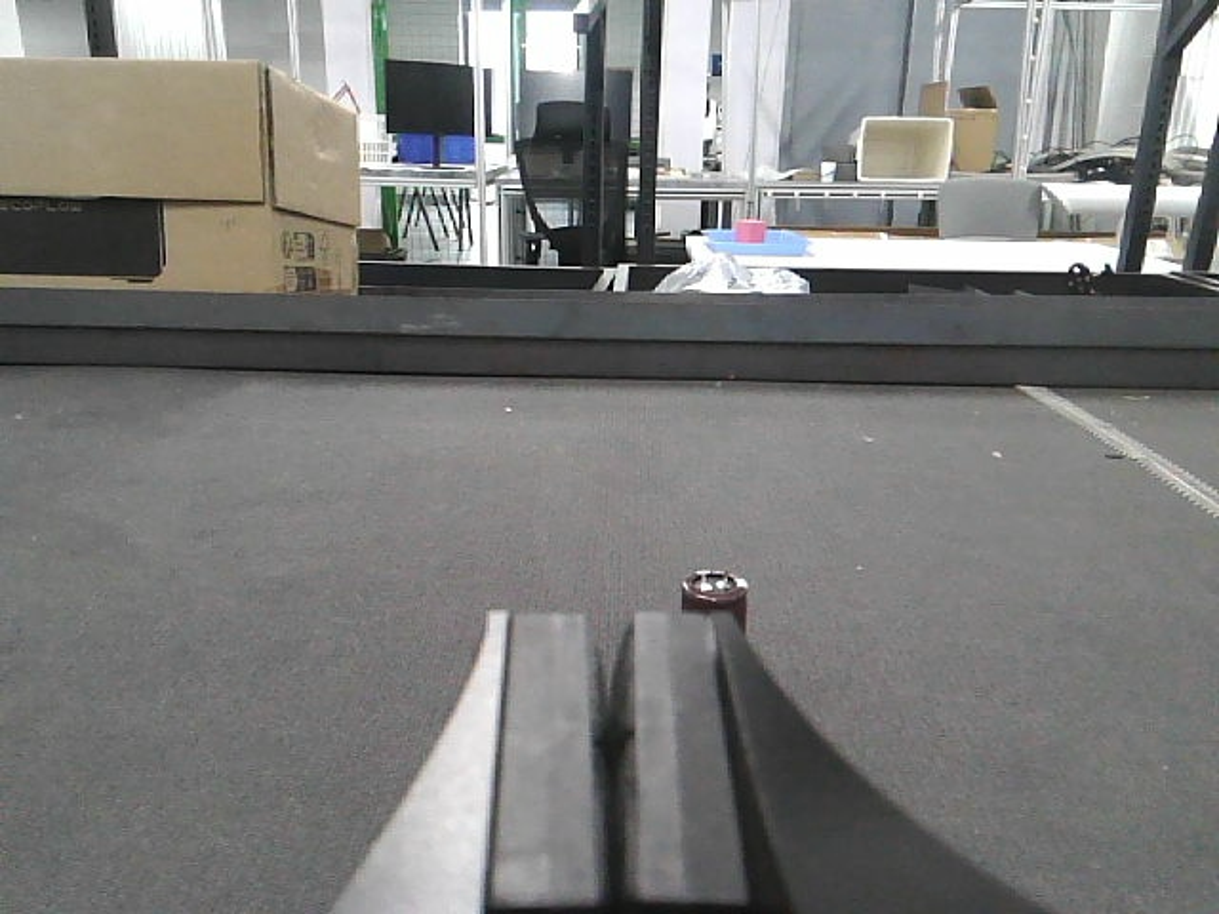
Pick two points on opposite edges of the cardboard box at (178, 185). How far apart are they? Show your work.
Actual size ≈ 21.2 cm
Edges: (177, 288), (181, 61)
Size in pixels = sqrt((181 - 177)^2 + (288 - 61)^2) = 227 px
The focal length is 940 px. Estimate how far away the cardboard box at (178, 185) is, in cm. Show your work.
Distance = focal length * actual size / size in pixels = 940 * 21.2 / 227 = 87.8 cm
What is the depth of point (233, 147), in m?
0.896
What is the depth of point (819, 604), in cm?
48.7
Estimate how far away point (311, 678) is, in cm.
42.0
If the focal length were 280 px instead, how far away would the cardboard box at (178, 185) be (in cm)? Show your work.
Distance = focal length * actual size / size in pixels = 280 * 21.2 / 227 = 26.1 cm
